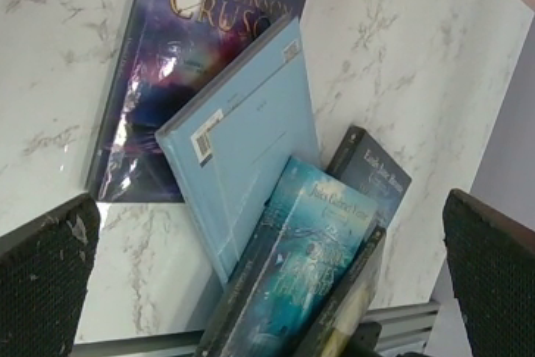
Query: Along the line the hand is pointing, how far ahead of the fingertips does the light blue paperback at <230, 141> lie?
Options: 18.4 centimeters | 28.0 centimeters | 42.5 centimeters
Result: 18.4 centimeters
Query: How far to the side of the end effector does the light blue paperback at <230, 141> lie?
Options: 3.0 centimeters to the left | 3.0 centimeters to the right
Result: 3.0 centimeters to the left
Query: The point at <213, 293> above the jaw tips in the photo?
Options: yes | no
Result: no
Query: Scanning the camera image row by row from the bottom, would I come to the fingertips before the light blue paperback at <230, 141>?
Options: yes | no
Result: yes
